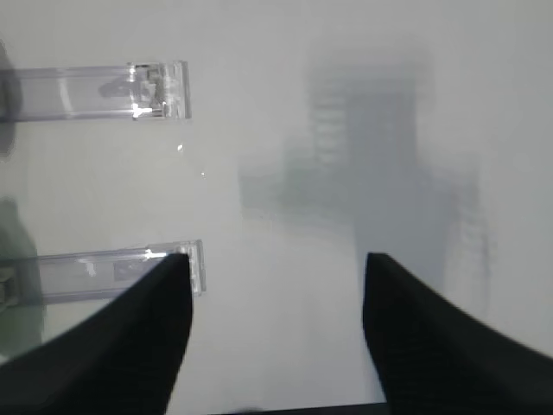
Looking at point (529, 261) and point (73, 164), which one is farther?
point (529, 261)

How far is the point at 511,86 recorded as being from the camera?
0.302 m

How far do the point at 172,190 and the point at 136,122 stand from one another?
5.2cm

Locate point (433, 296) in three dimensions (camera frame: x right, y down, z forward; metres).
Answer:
(0.034, 0.022, 0.093)

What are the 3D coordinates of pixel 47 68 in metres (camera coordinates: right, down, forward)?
(-0.152, -0.082, 0.279)

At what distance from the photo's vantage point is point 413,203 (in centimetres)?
31.0

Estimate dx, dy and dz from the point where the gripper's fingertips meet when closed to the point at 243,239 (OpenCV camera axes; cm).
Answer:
(-2.5, 0.8, 18.2)

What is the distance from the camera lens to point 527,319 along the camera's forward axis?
329 millimetres

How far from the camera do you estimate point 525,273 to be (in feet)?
1.062

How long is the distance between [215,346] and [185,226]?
0.303 ft

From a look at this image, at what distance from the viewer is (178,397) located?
12.46 inches

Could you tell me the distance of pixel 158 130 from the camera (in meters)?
0.290

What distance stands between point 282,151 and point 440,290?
0.522 ft

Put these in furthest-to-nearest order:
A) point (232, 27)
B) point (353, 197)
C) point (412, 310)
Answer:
point (353, 197) > point (232, 27) > point (412, 310)

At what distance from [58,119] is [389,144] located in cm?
22.8

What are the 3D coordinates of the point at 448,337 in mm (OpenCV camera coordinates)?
(30, 25, 75)

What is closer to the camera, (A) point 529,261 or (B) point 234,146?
(B) point 234,146

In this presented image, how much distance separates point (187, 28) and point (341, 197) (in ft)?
0.512

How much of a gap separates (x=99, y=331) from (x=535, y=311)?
34.7cm

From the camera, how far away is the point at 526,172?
1.025 ft

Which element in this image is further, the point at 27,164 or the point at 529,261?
the point at 529,261

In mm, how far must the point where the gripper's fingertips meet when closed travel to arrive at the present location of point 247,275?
190

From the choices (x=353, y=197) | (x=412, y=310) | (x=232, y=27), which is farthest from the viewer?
(x=353, y=197)

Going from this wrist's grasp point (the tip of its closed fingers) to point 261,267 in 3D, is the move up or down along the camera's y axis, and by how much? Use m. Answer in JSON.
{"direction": "down", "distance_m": 0.029}

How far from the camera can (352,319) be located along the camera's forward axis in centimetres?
31.8

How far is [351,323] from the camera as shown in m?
0.319

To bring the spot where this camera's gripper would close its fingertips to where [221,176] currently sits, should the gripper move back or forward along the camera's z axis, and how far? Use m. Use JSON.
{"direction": "forward", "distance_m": 0.175}
